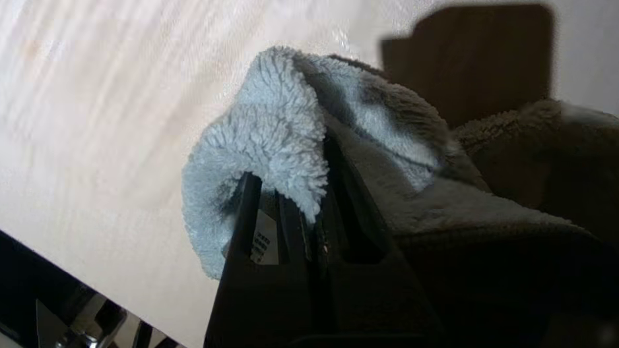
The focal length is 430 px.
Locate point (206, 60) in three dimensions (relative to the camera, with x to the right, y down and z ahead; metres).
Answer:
(-0.050, -0.055, 0.202)

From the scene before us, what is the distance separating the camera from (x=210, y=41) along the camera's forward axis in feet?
0.651

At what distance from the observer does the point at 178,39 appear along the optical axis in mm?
200

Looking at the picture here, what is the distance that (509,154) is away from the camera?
0.184 m

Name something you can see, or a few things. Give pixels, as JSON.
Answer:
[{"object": "cloth", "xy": [265, 132]}]

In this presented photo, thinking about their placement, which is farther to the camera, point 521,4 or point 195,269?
point 195,269

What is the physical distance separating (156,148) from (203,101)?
0.127 ft

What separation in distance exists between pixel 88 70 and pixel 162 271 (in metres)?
0.119

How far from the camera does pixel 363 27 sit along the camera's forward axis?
0.188 m

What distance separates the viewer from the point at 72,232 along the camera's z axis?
240 mm

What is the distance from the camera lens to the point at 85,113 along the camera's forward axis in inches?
8.59

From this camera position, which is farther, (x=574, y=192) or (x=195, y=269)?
(x=195, y=269)

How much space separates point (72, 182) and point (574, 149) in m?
0.248

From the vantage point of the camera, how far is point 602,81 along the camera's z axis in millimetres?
183

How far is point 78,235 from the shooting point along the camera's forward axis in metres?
0.240

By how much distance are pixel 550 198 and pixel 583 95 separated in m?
0.045

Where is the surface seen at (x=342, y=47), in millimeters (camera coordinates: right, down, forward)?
(15, -57, 192)
